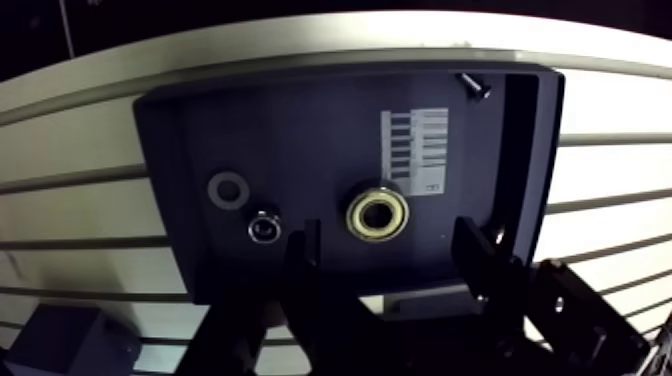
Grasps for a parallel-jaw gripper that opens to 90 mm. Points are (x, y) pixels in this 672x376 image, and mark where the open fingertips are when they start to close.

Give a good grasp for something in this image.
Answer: [[231, 213], [301, 227]]

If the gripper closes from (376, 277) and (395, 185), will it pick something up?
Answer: No

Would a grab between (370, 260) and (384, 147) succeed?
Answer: Yes

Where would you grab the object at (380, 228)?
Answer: [[327, 221], [424, 194]]

